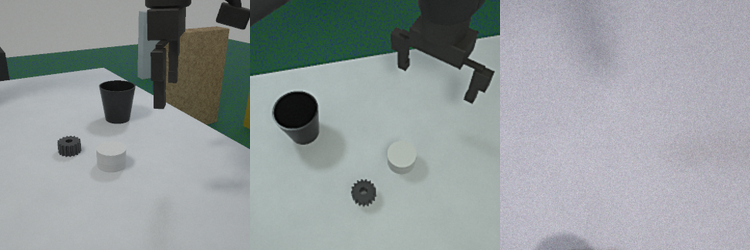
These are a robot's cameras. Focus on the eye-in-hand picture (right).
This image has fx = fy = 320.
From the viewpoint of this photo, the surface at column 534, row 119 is 23.6 cm away.
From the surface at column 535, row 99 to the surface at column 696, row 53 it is 12.1 cm.
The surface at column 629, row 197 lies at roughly 25.5 cm from the camera.
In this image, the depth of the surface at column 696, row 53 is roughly 24.4 cm.
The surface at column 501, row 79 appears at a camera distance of 22.8 cm.
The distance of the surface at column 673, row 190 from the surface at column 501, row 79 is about 15.6 cm.
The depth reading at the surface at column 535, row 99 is 23.4 cm.
